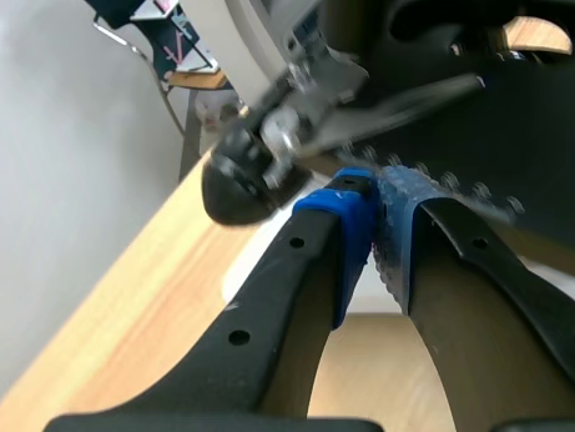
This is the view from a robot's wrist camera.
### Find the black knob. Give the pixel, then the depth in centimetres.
(235,177), 24.8cm

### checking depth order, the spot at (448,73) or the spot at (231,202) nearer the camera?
spot at (448,73)

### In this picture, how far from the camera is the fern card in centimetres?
fern card not visible

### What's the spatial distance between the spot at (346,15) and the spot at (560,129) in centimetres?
6.9

